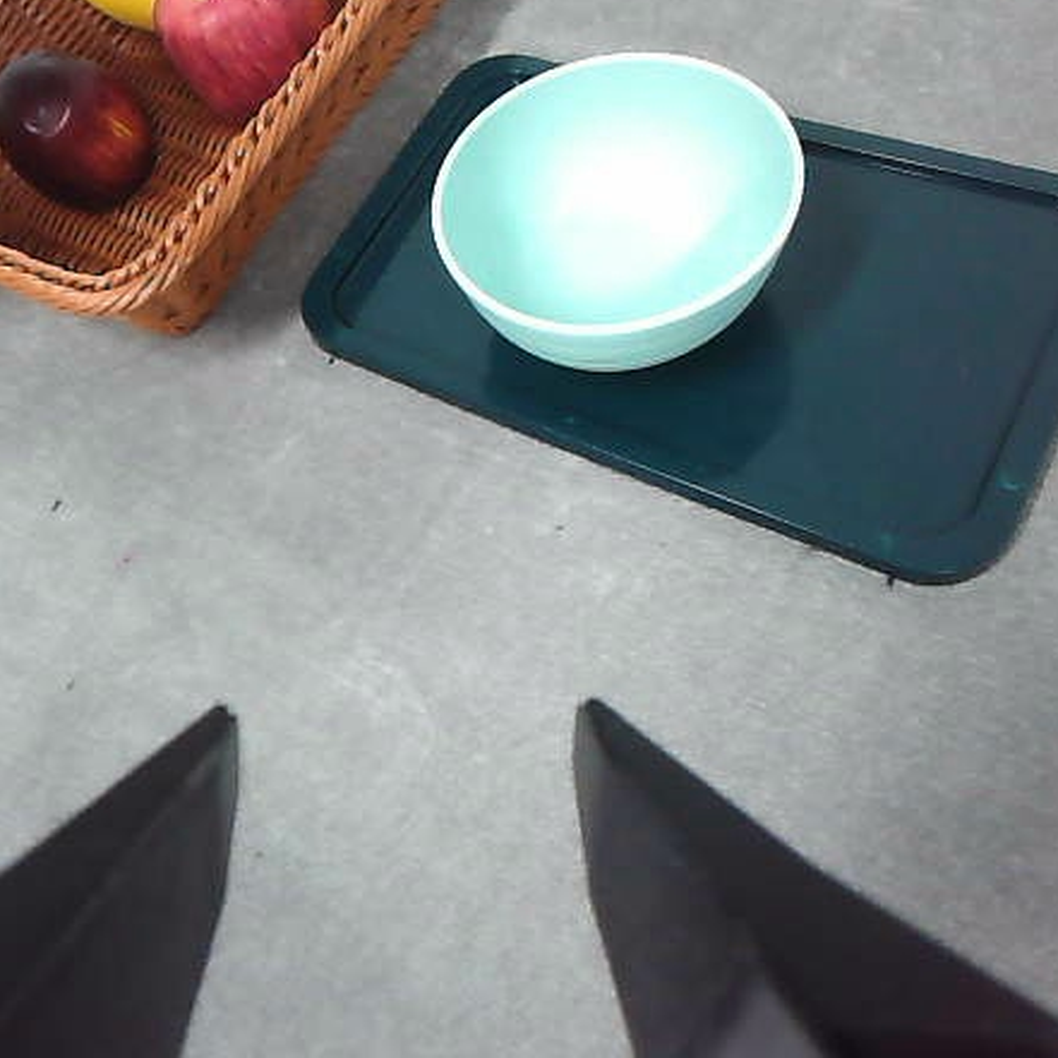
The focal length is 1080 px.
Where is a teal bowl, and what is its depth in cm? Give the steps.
Location: (612, 212)
Opposite edges: (496, 328), (743, 80)
Size in the image = sqrt((743 - 496)^2 + (328 - 80)^2) = 350 px
Real size: about 12.0 cm
Depth = focal length * real size / size in the image = 1080 * 12.0 / 350 = 37.0 cm
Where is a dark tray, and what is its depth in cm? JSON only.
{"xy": [874, 416], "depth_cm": 35.8}
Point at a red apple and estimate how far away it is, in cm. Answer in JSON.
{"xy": [241, 13], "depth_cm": 43.1}
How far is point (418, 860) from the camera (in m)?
0.328
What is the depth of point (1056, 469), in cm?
33.9
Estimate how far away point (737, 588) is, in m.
0.345
